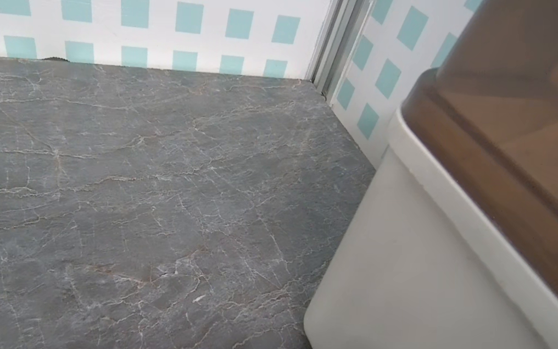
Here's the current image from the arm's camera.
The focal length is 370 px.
> Order point (116, 144) and point (339, 346) by distance to the camera: which is closest?
Point (339, 346)
> Is point (423, 194) at less than 2 inches from the camera?
No
> Could you estimate how far point (71, 1) is from the camera?
15.3 inches
> Depth estimate for point (84, 153), please.
11.0 inches
> Point (63, 287) further away than point (72, 104)?
No
